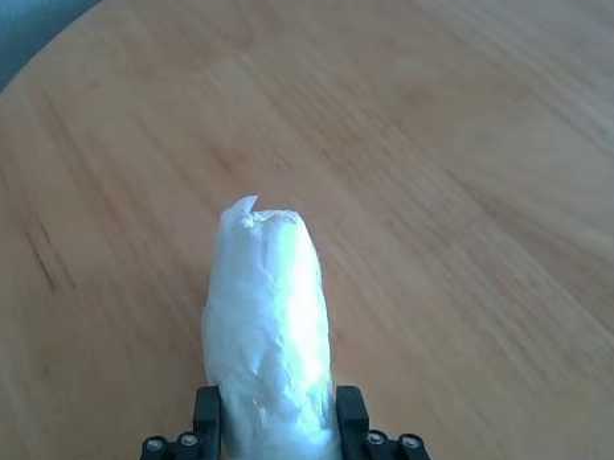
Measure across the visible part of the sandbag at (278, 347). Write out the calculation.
True size ≈ 4.1 cm
Endpoints: (204, 357), (328, 342)
Apparent size = √((328 − 204)² + (357 − 342)²) = 125 px
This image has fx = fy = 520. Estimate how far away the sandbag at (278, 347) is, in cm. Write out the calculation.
Distance = focal length × true size ÷ apparent size = 520 × 4.1 ÷ 125 = 17.1 cm
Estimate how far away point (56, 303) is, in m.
0.233
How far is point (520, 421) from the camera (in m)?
0.199
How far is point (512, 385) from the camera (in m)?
0.206
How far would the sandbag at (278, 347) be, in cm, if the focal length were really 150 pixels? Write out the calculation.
Distance = focal length × true size ÷ apparent size = 150 × 4.1 ÷ 125 = 4.9 cm
